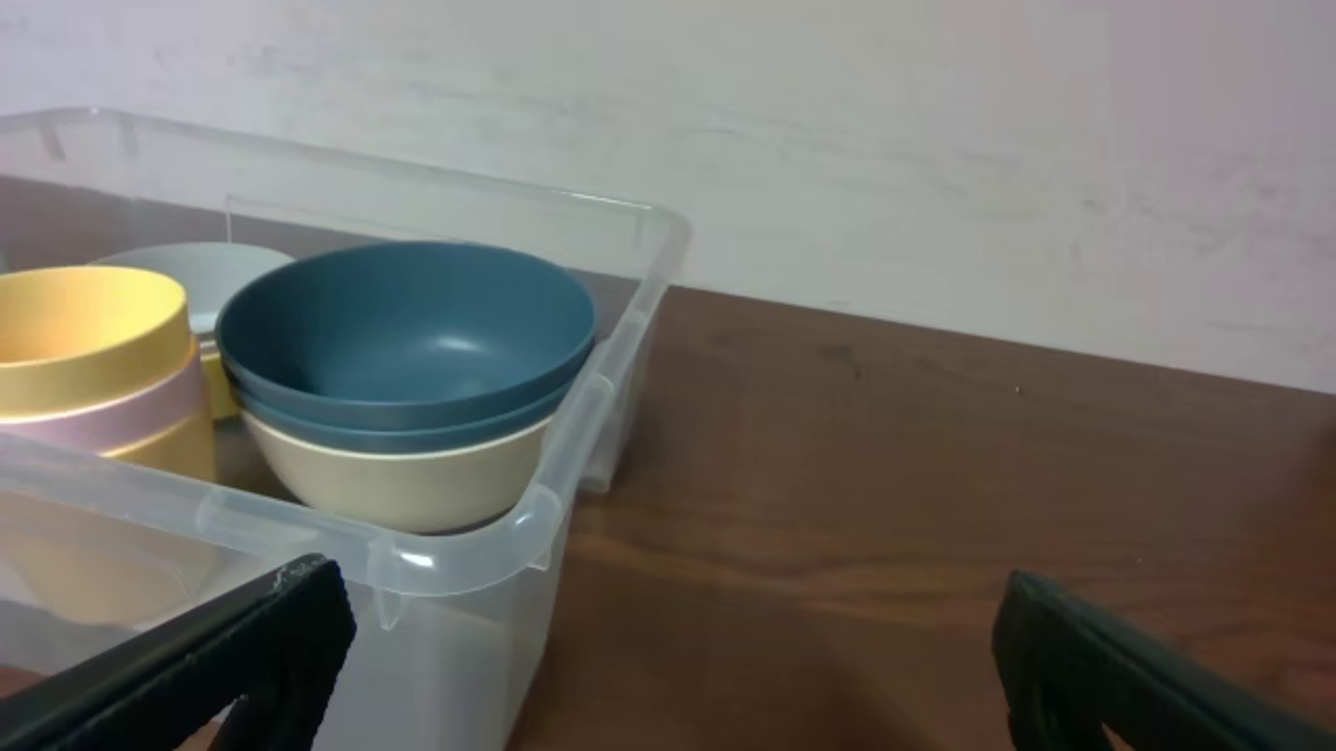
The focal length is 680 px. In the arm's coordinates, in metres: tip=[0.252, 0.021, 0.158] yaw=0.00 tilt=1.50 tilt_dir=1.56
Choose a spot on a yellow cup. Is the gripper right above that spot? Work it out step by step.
Yellow cup: at (113, 305)
Spot straight below the gripper: below the picture
Gap right in the picture ~ -0.198 m
Gap up in the picture ~ 0.158 m
Picture right, in the arm's axes = (cos(yaw), sin(yaw)) = (cos(0.00), sin(0.00)) = (1.000, 0.000)
Picture up, in the arm's axes = (-sin(yaw), cos(yaw)) = (0.000, 1.000)
Move = gap right * picture right + gap up * picture up = -0.198 * (1.000, 0.000) + 0.158 * (0.000, 1.000) = (-0.198, 0.158) m
New position = tip + move = (0.252, 0.021) + (-0.198, 0.158) = (0.054, 0.179) m
Length of the move = sqrt((-0.198)**2 + 0.158**2) = 0.253 m
Lined up (within 0.02 m)? 0.253 >= 0.02, so no
